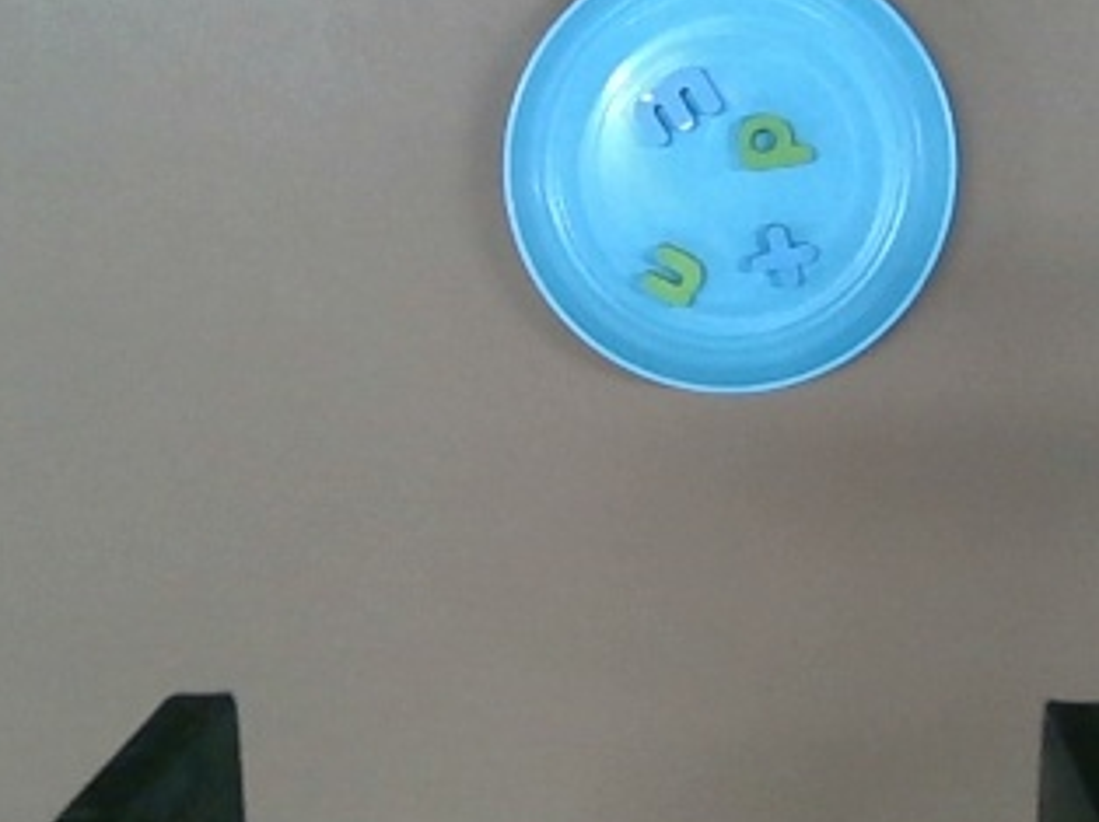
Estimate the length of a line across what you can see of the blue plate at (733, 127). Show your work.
Actual span ~ 20.0 cm
Edge pixels: (505, 166), (957, 166)
Apparent span = 957 - 505 = 452 px
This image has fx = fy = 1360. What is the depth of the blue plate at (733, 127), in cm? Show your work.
Distance from the camera = focal length * actual span / apparent span = 1360 * 20.0 / 452 = 60.2 cm
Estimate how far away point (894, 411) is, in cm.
64.1
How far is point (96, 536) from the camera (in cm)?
63.2
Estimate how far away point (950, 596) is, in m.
0.654
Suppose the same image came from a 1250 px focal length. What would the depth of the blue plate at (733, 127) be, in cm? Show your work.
Distance from the camera = focal length * actual span / apparent span = 1250 * 20.0 / 452 = 55.3 cm
